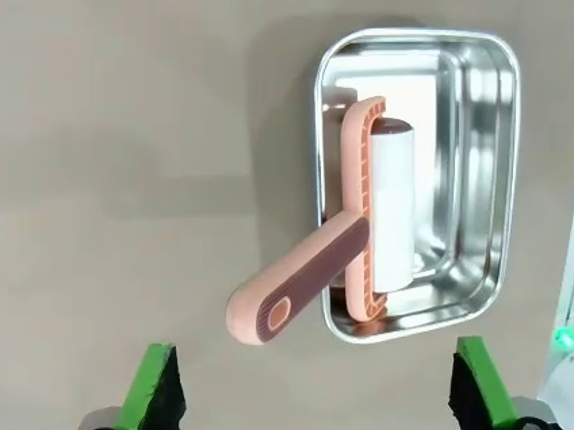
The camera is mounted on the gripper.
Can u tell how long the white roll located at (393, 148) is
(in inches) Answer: 4.1
